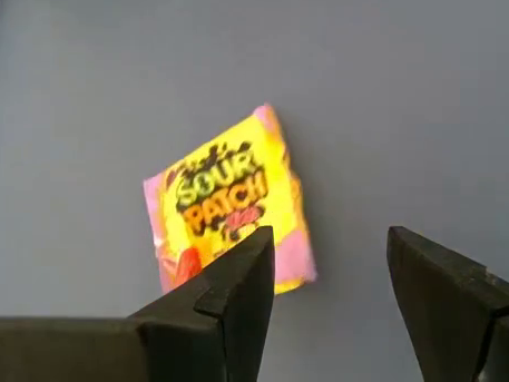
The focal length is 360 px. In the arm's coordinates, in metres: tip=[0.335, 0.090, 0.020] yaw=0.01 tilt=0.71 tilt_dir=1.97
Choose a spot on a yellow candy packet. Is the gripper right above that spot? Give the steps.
Yellow candy packet: pixel (226, 192)
Where the gripper would land: (350, 256)
Error right in the picture ≈ -0.045 m
Error up in the picture ≈ 0.024 m
Picture right, in the arm's axes = (cos(yaw), sin(yaw)) = (cos(0.01), sin(0.01)) = (1.000, 0.010)
Picture up, in the arm's axes = (-sin(yaw), cos(yaw)) = (-0.010, 1.000)
Move = error right × picture right + error up × picture up = -0.045 × (1.000, 0.010) + 0.024 × (-0.010, 1.000) = (-0.045, 0.024) m
Goal = tip + move = (0.335, 0.090) + (-0.045, 0.024) = (0.290, 0.114) m
Distance to move = √((-0.045)² + 0.024²) = 0.051 m
Lined up (within 0.02 m)? 0.051 ≥ 0.02, so no
